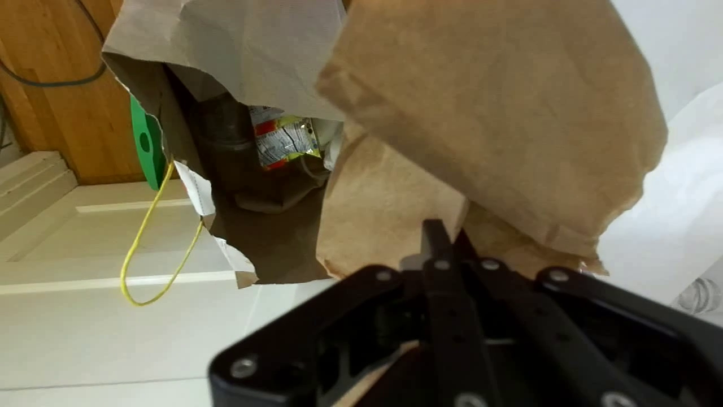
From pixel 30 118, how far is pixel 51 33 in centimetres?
29.5

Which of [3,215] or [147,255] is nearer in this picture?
[147,255]

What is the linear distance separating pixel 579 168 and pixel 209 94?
0.457 meters

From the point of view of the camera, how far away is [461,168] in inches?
5.65

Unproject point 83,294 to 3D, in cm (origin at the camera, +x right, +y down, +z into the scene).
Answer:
(-59.6, 18.9, 87.9)

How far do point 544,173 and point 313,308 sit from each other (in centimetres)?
9.9

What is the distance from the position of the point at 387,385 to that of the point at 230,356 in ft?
0.111

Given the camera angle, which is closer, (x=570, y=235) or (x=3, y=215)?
(x=570, y=235)

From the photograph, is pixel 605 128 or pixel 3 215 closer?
pixel 605 128

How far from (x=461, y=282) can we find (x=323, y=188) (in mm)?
541

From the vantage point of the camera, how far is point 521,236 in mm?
163

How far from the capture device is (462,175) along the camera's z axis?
0.145 m

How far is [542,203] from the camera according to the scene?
0.152 meters

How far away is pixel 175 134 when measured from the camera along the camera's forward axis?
391mm

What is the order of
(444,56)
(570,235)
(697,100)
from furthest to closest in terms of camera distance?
(697,100)
(570,235)
(444,56)

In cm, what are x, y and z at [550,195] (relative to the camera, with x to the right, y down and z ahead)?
(6.8, -0.3, 15.3)

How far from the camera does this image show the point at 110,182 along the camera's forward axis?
4.533ft

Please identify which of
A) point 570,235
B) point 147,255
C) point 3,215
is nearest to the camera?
point 570,235

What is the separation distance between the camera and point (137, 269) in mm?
940

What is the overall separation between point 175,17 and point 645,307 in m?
0.378

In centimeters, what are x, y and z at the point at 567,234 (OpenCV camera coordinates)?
(7.7, 1.1, 15.6)

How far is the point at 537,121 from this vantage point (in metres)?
0.146

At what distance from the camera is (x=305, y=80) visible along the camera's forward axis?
0.402m
